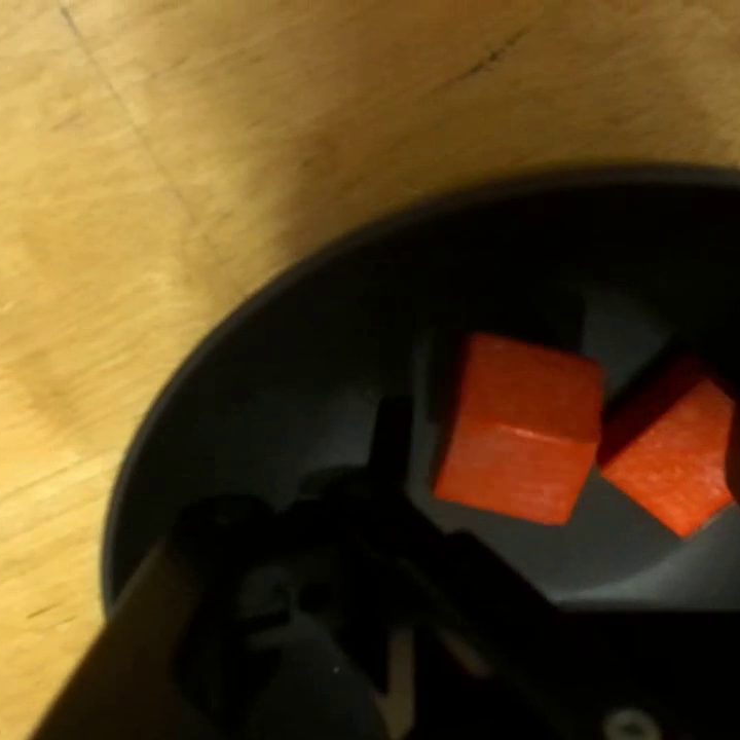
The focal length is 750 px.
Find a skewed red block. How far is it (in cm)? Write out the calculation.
Pixel: (524, 435)
Edge pixels: (504, 514), (542, 347)
Span in the image = √((542 - 504)² + (514 - 347)²) = 171 px
Actual span ≈ 3.6 cm
Depth = focal length · actual span / span in the image = 750 · 3.6 / 171 = 15.8 cm
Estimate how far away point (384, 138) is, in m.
0.156
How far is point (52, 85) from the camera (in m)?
0.153
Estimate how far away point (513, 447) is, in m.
0.151
